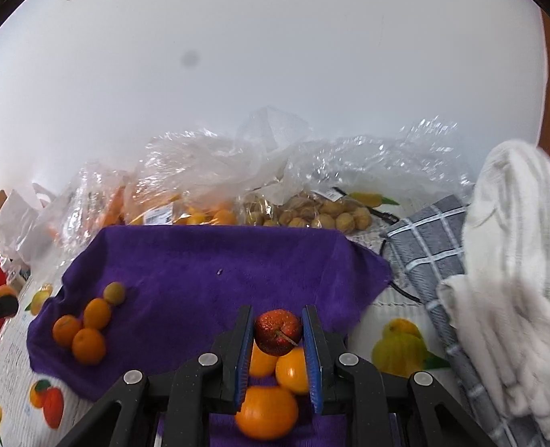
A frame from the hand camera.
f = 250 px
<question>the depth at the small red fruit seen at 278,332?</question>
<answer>approximately 11 centimetres</answer>
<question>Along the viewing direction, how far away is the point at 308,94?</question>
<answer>approximately 30 centimetres</answer>
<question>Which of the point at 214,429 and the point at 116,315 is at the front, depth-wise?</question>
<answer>the point at 214,429</answer>
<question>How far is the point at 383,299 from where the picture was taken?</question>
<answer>approximately 21 centimetres</answer>
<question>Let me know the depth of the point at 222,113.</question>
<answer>approximately 33 centimetres</answer>
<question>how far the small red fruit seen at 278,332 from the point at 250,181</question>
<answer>approximately 22 centimetres</answer>
